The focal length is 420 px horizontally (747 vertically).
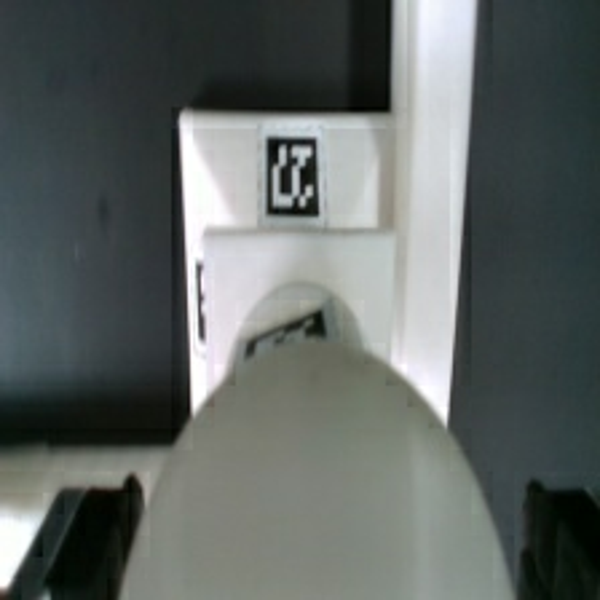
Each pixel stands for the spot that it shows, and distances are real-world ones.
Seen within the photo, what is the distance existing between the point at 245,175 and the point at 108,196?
60 millimetres

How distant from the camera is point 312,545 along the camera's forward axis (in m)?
0.06

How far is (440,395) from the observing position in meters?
0.17

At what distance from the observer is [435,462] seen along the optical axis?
0.214 feet

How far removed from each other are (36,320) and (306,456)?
165 millimetres

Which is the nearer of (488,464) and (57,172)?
(57,172)

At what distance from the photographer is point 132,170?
176 mm

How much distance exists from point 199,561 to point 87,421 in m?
0.16

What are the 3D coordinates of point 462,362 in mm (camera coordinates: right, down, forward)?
(76, 18, 203)

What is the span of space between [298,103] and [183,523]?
0.433ft

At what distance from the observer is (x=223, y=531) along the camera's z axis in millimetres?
62

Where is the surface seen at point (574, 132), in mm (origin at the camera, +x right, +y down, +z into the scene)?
(121, -41, 190)

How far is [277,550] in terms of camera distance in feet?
0.20

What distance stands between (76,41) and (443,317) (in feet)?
0.51

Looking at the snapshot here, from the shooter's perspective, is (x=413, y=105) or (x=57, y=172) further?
(x=57, y=172)

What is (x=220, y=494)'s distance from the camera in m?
0.06

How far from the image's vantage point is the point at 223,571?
0.06m

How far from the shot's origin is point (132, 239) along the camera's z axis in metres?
0.18

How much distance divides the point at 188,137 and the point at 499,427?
0.543 ft

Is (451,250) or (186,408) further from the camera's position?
(186,408)

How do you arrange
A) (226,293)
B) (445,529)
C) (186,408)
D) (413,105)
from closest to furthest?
(445,529), (226,293), (413,105), (186,408)

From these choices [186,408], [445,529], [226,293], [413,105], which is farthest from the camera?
[186,408]

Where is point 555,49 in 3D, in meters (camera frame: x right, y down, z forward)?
(0.108, -0.059, 0.183)
